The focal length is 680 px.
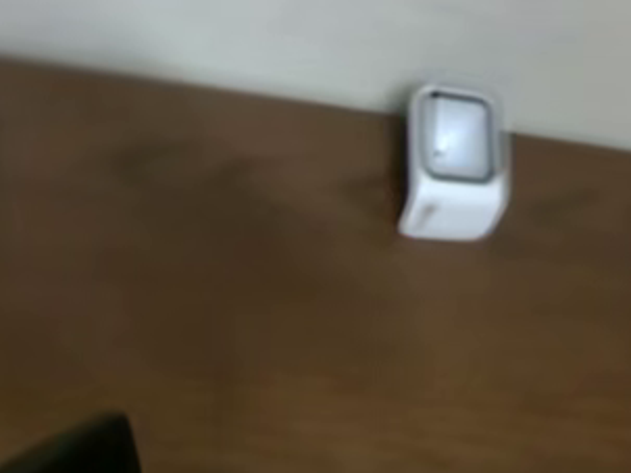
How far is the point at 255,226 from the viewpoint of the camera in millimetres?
600

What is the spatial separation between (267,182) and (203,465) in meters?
0.247

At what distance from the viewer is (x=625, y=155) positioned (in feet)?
2.494

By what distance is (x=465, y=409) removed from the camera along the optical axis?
551 mm

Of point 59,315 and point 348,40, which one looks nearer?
point 59,315

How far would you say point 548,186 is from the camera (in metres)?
0.703

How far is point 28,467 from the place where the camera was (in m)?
0.084

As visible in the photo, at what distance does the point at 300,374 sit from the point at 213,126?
0.245 m

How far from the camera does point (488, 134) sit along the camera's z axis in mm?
603

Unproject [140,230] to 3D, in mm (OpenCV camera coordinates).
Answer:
(-134, -6, 576)

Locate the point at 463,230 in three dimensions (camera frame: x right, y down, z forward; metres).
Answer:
(0.138, -0.006, 0.617)

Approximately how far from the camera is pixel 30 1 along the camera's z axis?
0.572m

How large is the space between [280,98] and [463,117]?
18.5cm

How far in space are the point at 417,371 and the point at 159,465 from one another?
0.667 feet

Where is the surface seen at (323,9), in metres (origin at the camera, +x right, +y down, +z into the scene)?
(0.008, -0.194, 0.581)

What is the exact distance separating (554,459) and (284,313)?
25.5cm

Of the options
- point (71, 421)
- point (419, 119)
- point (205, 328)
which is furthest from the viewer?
point (419, 119)

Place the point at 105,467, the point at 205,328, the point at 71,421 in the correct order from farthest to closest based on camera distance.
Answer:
the point at 205,328
the point at 71,421
the point at 105,467

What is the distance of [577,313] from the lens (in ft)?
2.047

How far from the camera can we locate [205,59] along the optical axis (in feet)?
2.061

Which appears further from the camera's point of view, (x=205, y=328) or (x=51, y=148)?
(x=51, y=148)

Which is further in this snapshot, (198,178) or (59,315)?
(198,178)
